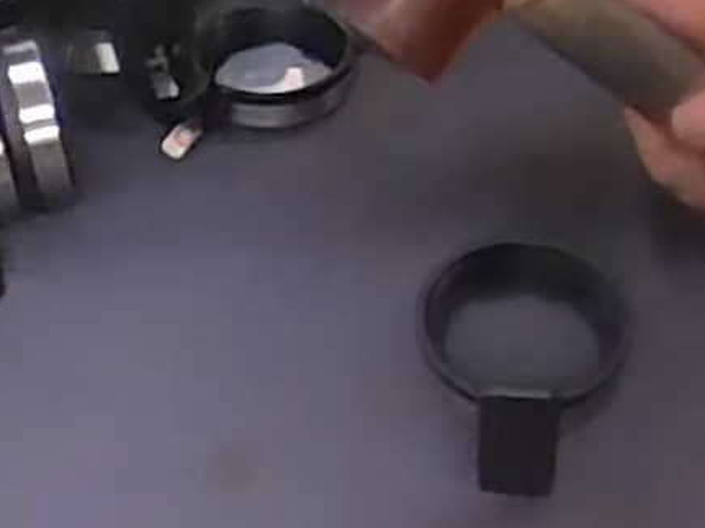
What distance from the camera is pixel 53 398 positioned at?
41.4 centimetres

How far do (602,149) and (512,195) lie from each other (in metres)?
0.040

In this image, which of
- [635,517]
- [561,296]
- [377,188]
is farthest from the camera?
[377,188]

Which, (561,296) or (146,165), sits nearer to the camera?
(561,296)

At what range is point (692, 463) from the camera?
1.241 feet

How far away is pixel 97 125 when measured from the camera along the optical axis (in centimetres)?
49.1

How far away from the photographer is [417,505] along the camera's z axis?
0.383 m

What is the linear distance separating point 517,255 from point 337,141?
0.348 ft

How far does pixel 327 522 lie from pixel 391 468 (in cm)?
2.9

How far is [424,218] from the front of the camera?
1.507ft

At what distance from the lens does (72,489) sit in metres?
0.389

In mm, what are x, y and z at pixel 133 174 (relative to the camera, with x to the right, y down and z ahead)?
(-93, -38, 485)

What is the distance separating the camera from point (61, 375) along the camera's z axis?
1.379 feet

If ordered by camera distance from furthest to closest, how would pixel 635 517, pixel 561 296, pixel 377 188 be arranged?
pixel 377 188 → pixel 561 296 → pixel 635 517

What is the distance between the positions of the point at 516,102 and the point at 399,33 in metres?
0.093

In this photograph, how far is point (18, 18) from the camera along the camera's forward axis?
484 millimetres

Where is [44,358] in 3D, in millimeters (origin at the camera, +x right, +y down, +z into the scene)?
(-114, 35, 424)

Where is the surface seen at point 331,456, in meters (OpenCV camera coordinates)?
(-0.007, 0.066, 0.398)

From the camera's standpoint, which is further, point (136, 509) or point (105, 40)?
point (105, 40)

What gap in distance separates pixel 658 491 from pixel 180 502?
155 mm

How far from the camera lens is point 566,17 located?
0.405 meters

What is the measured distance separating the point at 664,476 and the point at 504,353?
6.7 cm

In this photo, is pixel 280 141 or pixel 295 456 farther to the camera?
pixel 280 141
